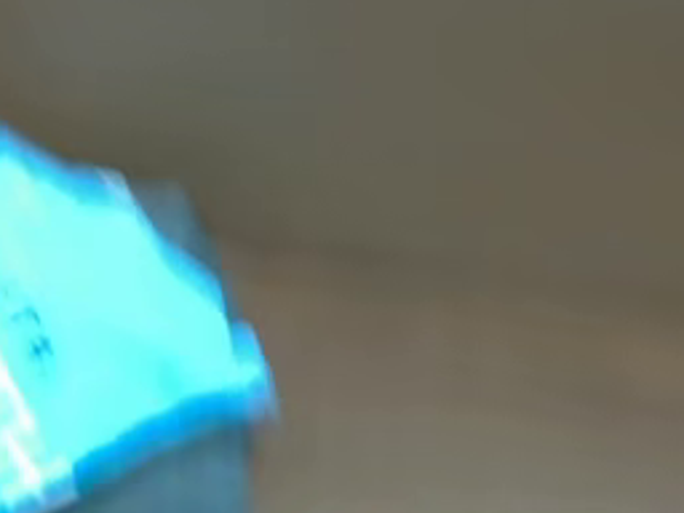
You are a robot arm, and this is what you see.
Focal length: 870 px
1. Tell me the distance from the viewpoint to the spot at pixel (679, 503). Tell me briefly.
Estimated at 521 millimetres.
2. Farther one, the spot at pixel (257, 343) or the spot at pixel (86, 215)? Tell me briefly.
The spot at pixel (257, 343), I'd say.
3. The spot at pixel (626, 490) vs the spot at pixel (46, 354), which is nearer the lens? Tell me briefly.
Going with the spot at pixel (46, 354).
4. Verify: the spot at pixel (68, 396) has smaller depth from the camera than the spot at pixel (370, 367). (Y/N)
Y.
